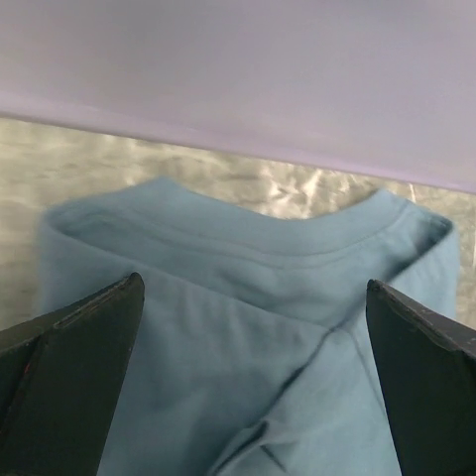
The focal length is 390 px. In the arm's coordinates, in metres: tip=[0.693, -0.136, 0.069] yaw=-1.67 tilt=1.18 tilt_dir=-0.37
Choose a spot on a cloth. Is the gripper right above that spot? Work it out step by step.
Cloth: pixel (251, 379)
Where the gripper would land: (208, 292)
Gap right in the image ≈ 0.026 m
Gap up in the image ≈ -0.041 m
Image right, in the arm's axes = (cos(yaw), sin(yaw)) = (cos(-1.67), sin(-1.67)) = (-0.099, -0.995)
Image up, in the arm's axes = (-sin(yaw), cos(yaw)) = (0.995, -0.099)
Move = gap right · image right + gap up · image up = 0.026 · (-0.099, -0.995) + (-0.041) · (0.995, -0.099) = (-0.043, -0.022) m
Goal = tip + move = (0.693, -0.136) + (-0.043, -0.022) = (0.650, -0.158) m
Distance to move = √((-0.043)² + (-0.022)²) = 0.048 m
Lined up (within 0.02 m)? 0.048 ≥ 0.02, so no
